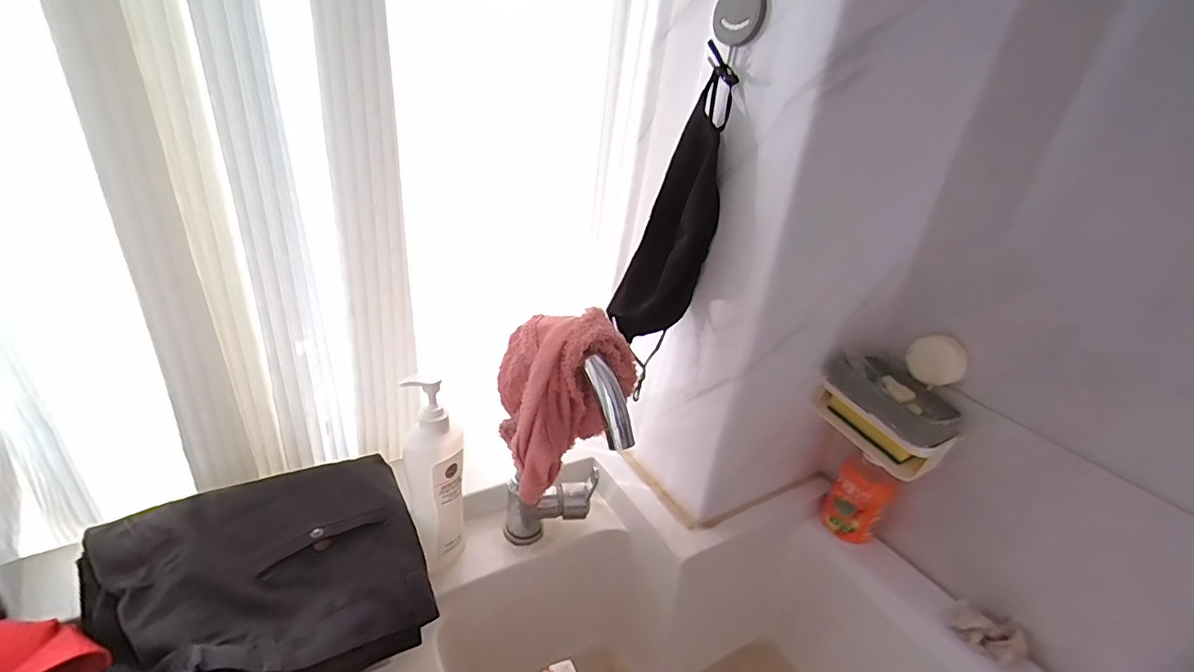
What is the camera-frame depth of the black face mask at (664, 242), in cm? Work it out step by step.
Edge pixels: (713, 41), (635, 399)
True size across the line of sight ≈ 38.5 cm
Apparent size = √((713 − 635)² + (399 − 41)²) = 366 px
Focal length ≈ 530 px
Distance from the camera = focal length × true size / apparent size = 530 × 38.5 / 366 = 55.8 cm
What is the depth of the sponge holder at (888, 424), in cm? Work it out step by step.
Edge pixels: (827, 362), (942, 461)
True size across the line of sight ≈ 17.2 cm
Apparent size = √((942 − 827)² + (461 − 362)²) = 152 px
Distance from the camera = focal length × true size / apparent size = 530 × 17.2 / 152 = 60.0 cm
